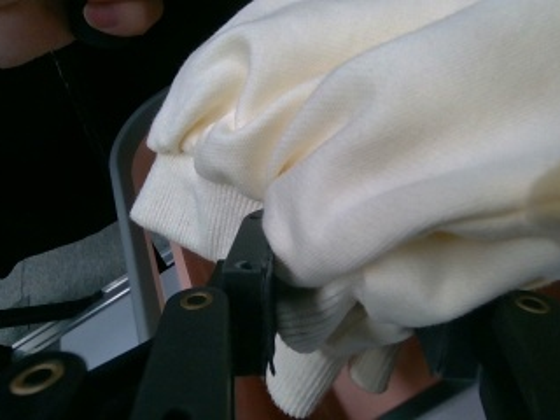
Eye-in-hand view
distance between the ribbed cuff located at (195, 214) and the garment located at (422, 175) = 9.8 cm
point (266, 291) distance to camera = 7.7 cm
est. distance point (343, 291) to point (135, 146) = 16.6 cm
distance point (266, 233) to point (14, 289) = 160.1 cm
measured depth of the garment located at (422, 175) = 6.8 cm
